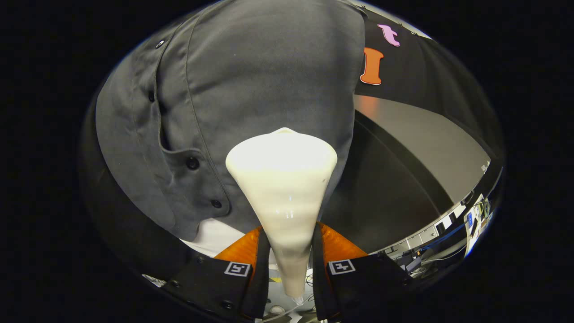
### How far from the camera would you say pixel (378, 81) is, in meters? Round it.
About 0.71 meters.

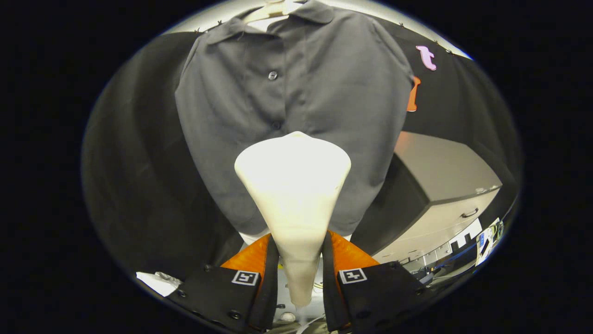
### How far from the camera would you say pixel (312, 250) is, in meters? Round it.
About 0.10 meters.

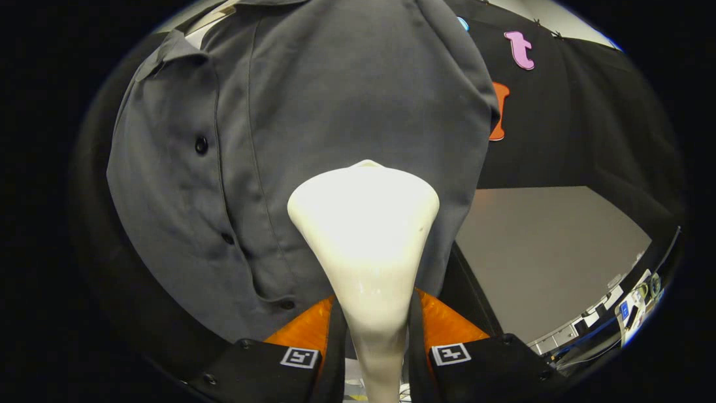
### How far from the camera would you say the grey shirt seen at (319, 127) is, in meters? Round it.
About 0.15 meters.

